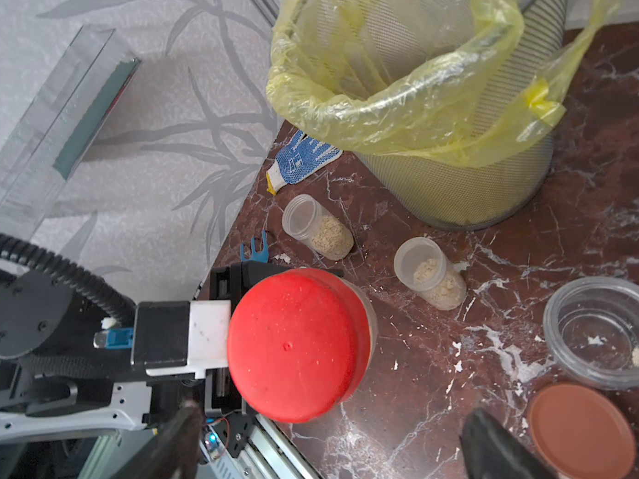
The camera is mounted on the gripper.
**Is the jar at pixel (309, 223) supposed to come closer to the camera or go farther from the camera to get to the red lid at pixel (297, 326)?**
Closer.

**Picture-wise, does getting the red lid to the jar require moving it down or up?**
Up.

**Is the width of the jar over 3 centimetres? (yes/no)**
Yes.

